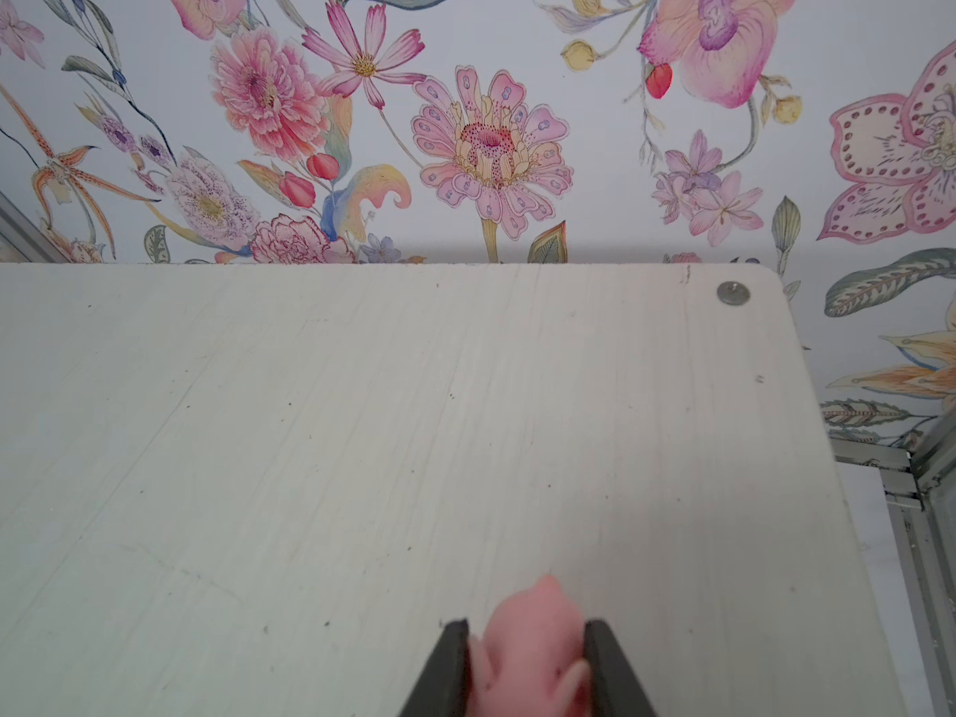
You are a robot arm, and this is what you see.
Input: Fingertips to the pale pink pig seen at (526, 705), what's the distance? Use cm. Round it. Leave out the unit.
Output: 2
